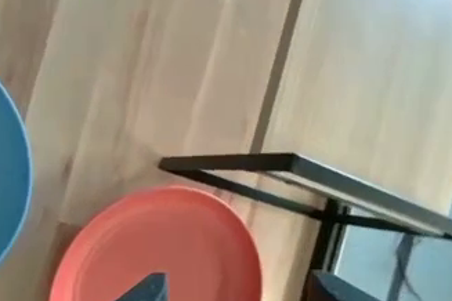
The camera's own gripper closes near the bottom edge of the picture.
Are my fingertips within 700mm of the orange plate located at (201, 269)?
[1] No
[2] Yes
2
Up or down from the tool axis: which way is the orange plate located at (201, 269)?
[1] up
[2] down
2
